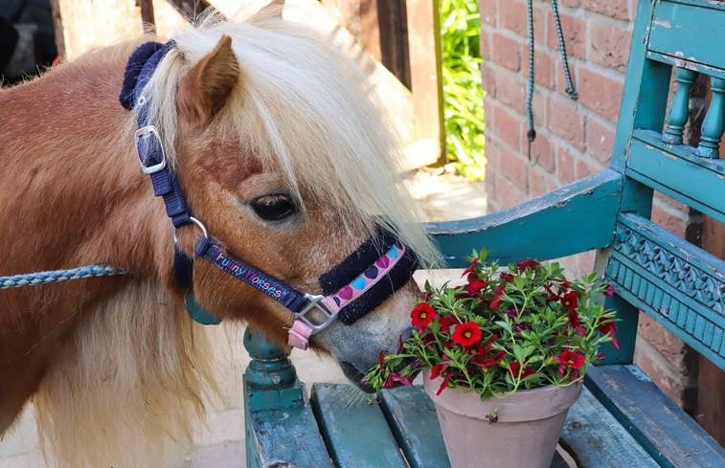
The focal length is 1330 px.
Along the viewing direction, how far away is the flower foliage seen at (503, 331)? 137 centimeters
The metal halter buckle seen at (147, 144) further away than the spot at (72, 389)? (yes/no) no
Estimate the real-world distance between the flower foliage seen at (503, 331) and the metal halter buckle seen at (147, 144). 43 centimeters
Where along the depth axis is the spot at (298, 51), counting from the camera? 146 centimeters
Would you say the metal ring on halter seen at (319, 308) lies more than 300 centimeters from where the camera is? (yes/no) no
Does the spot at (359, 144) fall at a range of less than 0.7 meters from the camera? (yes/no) no
